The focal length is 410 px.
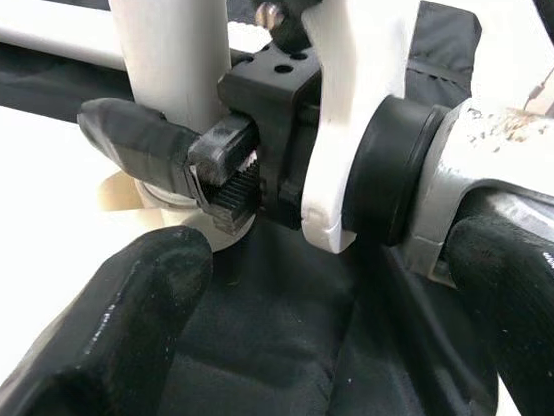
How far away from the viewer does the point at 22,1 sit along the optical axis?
0.258 m

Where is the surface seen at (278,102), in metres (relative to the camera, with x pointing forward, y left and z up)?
(0.107, 0.000, 0.028)

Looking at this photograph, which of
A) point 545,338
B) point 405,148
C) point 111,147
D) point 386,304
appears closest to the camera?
point 545,338

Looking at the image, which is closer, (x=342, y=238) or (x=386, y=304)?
(x=342, y=238)

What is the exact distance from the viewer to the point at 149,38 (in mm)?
124

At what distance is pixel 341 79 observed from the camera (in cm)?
9.7

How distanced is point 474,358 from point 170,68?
0.162 m

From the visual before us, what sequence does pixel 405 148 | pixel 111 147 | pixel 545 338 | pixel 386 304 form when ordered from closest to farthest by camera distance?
pixel 545 338, pixel 405 148, pixel 111 147, pixel 386 304

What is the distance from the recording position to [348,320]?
0.177 meters

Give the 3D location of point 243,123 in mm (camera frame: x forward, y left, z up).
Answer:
(116, 9, 24)

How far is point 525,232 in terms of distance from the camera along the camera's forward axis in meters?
0.078

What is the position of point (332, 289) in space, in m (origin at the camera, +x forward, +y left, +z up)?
(0.186, -0.025, -0.037)

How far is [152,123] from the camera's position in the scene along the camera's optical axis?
0.444 ft

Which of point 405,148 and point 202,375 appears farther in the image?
point 202,375

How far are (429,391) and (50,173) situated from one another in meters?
0.193

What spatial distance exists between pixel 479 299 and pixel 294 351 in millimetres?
100

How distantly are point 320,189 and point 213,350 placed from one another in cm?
9.3

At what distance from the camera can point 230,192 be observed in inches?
4.96

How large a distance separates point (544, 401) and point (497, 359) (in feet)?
0.052

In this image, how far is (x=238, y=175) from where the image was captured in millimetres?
129

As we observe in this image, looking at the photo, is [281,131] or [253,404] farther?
[253,404]

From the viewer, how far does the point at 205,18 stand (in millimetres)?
130

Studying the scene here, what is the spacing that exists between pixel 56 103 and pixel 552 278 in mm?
260
